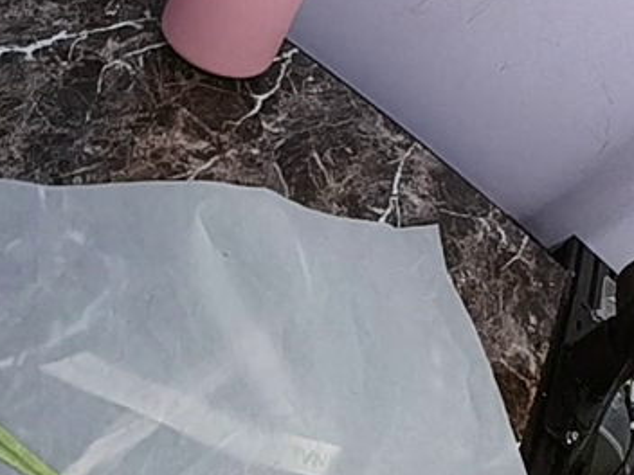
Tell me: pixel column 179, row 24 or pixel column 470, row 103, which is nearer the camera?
pixel column 179, row 24
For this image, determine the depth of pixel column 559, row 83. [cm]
66.1 cm
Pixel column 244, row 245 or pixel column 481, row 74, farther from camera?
pixel column 481, row 74
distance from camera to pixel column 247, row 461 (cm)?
37.2 cm
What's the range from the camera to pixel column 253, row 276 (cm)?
44.3 cm
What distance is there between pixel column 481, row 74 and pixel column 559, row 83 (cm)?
9.3 cm
